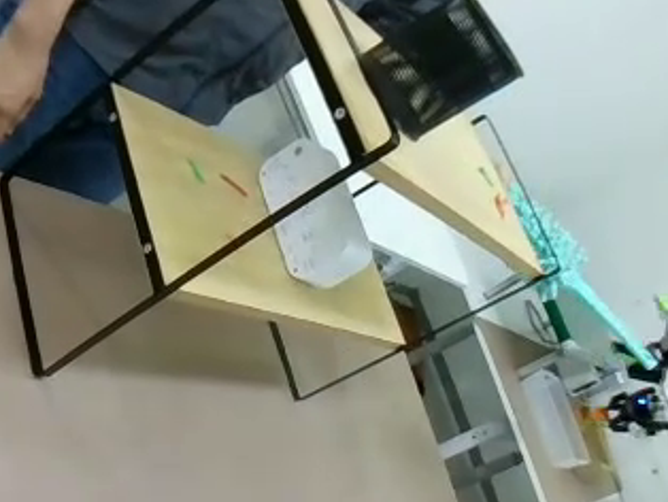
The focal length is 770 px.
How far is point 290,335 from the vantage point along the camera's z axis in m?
1.00

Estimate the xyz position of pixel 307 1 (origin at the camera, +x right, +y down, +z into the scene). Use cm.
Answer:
(-1.6, -18.1, 53.8)

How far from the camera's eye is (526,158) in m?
3.19

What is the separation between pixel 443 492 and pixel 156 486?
0.63 m

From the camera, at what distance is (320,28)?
0.53 m

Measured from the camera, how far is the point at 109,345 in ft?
2.31

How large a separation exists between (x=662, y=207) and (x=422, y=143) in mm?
3240

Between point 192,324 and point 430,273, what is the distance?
92.2 centimetres

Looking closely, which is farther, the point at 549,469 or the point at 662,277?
the point at 662,277

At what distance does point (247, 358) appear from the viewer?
89.0cm

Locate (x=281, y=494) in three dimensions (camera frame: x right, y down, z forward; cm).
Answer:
(-5.5, 26.5, 81.2)

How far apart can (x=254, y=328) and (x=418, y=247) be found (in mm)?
772

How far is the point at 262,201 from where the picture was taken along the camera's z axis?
2.501 feet

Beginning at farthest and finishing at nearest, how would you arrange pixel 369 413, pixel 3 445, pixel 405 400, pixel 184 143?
pixel 405 400 > pixel 369 413 > pixel 184 143 > pixel 3 445

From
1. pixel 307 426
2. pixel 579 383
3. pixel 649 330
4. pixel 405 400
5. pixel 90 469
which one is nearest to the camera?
pixel 90 469

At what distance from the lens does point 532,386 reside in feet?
7.00

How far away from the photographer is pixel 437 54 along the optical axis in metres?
0.56

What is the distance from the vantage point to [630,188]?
3.56 metres

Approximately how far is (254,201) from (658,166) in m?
3.25

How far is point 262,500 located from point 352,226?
0.30m

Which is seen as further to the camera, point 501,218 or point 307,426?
point 307,426

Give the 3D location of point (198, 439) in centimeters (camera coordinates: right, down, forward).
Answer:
(-13.4, 18.7, 74.3)

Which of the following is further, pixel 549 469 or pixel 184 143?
pixel 549 469
